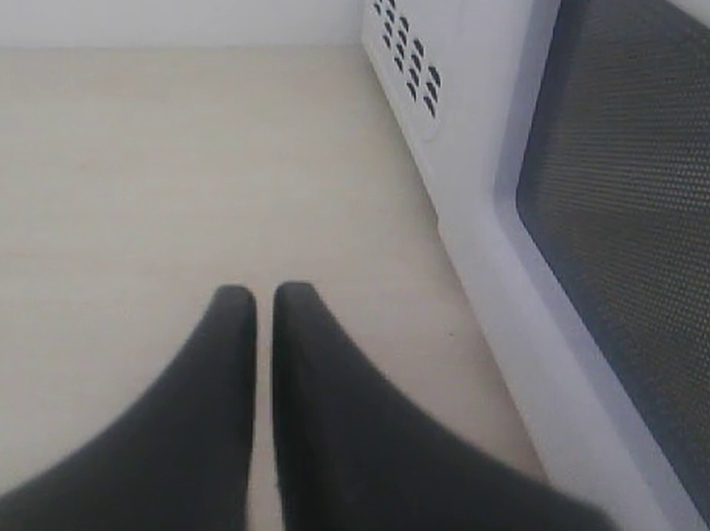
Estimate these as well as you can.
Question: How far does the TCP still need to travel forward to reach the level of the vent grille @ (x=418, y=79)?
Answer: 35 centimetres.

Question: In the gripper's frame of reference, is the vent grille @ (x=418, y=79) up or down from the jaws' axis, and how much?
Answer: Down by 4 centimetres.

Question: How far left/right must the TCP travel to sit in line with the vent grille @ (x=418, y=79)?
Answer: Right by 9 centimetres.

